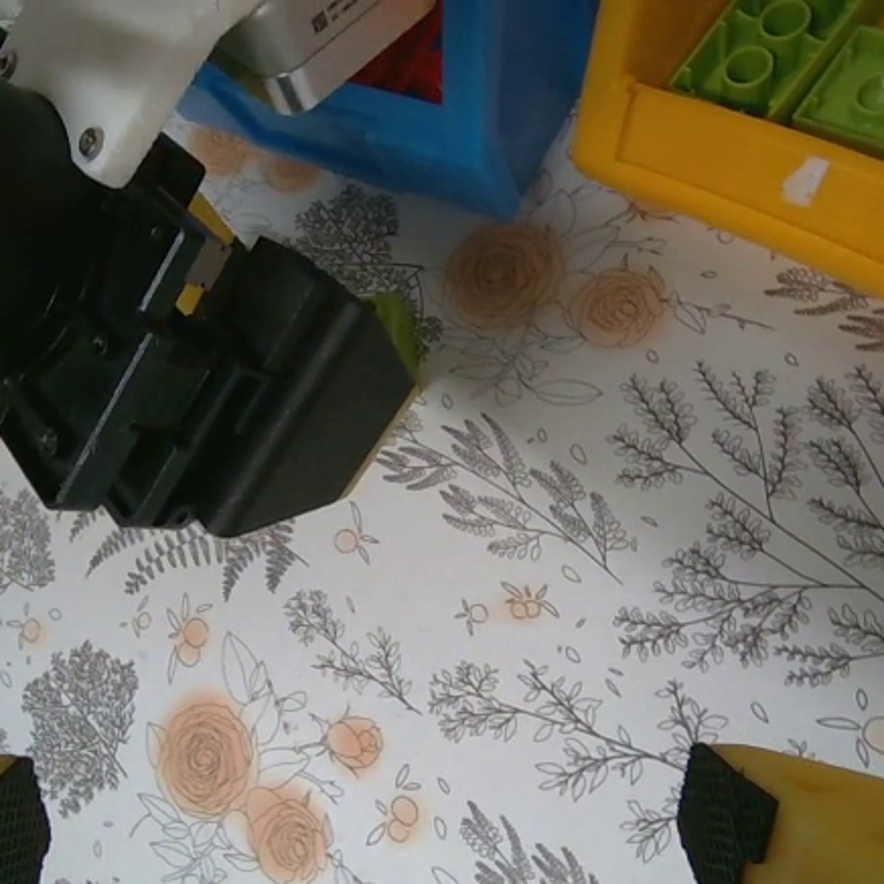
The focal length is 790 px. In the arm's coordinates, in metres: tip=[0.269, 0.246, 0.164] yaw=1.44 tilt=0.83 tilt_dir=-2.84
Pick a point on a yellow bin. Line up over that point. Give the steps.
Yellow bin: pixel (795, 193)
Where the gripper would land: (580, 746)
Offset right in the picture ≈ 0.073 m
Offset up in the picture ≈ 0.133 m
Picture right, in the arm's axes = (cos(yaw), sin(yaw)) = (cos(1.44), sin(1.44)) = (0.130, 0.991)
Picture up, in the arm's axes = (-sin(yaw), cos(yaw)) = (-0.991, 0.130)
Move = offset right × picture right + offset up × picture up = 0.073 × (0.130, 0.991) + 0.133 × (-0.991, 0.130) = (-0.122, 0.090) m
Goal = tip + move = (0.269, 0.246) + (-0.122, 0.090) = (0.147, 0.336) m
Distance to move = √((-0.122)² + 0.090²) = 0.152 m
Lined up already (within 0.02 m)? 0.152 ≥ 0.02, so no
